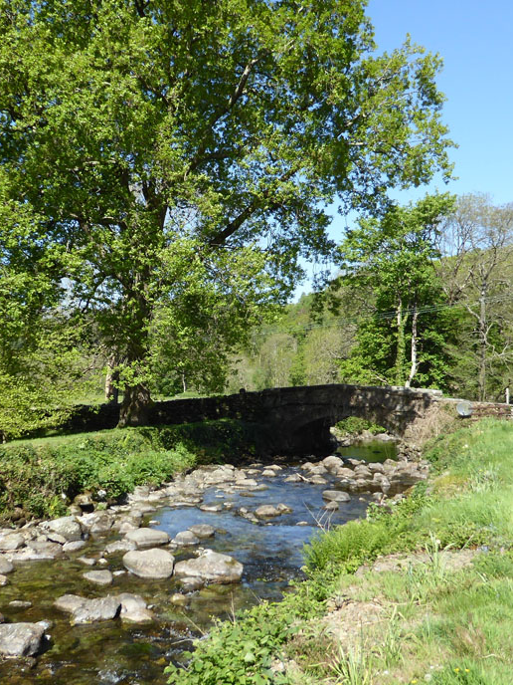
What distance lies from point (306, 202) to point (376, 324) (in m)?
22.0

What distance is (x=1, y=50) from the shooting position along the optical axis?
16028 mm

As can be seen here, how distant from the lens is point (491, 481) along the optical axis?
38.3ft

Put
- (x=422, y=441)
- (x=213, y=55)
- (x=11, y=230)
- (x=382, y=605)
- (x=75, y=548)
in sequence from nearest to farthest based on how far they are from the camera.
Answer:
(x=382, y=605)
(x=75, y=548)
(x=11, y=230)
(x=213, y=55)
(x=422, y=441)

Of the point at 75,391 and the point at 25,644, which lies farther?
the point at 75,391

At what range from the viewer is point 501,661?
5.12 meters

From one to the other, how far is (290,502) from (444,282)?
30.1 m

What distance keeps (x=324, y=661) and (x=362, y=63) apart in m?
19.8

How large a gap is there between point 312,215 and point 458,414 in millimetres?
10298

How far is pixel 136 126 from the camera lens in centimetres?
1674

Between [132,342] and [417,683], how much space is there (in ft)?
51.9

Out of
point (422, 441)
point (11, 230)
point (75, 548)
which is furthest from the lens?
point (422, 441)

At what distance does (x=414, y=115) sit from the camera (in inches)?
809

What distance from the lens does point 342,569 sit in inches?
351

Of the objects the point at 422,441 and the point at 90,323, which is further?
the point at 422,441

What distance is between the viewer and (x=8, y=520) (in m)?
13.5

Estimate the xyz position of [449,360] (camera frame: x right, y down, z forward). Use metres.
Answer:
(13.74, 1.32, 41.16)

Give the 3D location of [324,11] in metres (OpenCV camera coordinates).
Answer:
(2.24, -10.95, 18.89)

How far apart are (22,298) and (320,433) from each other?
67.1 ft

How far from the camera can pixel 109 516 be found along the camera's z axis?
14.7m

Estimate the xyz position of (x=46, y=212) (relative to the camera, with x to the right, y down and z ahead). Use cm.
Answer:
(-679, -418, 1801)

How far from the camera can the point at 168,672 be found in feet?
20.5

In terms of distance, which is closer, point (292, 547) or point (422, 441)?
point (292, 547)
